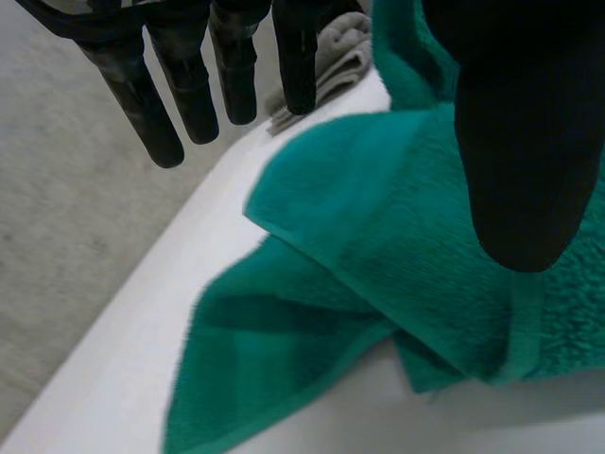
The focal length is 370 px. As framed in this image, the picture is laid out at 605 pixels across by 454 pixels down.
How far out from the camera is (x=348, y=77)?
547 mm

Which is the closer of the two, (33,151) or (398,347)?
(398,347)

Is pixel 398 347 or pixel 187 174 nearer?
pixel 398 347

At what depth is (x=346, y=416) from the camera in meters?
0.162

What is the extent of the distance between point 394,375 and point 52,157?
0.652 metres

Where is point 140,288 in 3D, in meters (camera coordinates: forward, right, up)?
(0.521, -0.230, -0.083)

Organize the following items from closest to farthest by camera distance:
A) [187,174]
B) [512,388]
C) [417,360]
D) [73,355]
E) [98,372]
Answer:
[512,388], [417,360], [98,372], [73,355], [187,174]

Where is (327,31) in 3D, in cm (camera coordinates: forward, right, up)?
(55.5, 3.6, 29.9)

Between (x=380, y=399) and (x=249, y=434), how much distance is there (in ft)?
0.254

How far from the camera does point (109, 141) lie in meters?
0.688

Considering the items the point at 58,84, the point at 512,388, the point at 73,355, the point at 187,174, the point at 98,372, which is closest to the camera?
the point at 512,388

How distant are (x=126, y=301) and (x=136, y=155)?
0.325 m

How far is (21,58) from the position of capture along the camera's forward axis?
0.613 metres

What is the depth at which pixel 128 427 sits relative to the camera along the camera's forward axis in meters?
0.269

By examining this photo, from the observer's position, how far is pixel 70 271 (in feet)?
1.844

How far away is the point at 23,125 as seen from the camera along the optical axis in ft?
1.899

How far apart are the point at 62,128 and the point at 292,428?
664mm

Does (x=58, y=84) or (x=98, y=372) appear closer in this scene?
(x=98, y=372)

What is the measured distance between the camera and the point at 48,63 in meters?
0.647

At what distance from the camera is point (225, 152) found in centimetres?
92.3

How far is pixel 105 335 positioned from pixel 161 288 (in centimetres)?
10.2

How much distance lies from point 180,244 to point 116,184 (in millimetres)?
220

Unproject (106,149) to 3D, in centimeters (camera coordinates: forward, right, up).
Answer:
(68.0, -36.3, 14.8)
